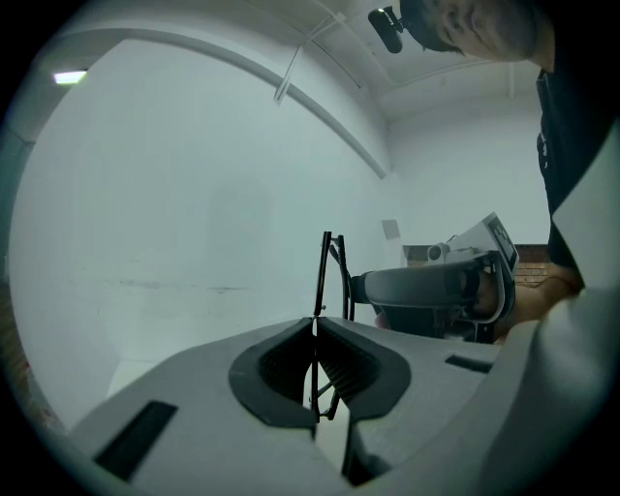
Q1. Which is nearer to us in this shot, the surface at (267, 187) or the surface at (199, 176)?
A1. the surface at (199, 176)

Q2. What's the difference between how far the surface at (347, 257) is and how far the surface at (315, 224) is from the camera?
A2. 19.2 cm

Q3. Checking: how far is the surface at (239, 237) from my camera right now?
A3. 51.2 cm

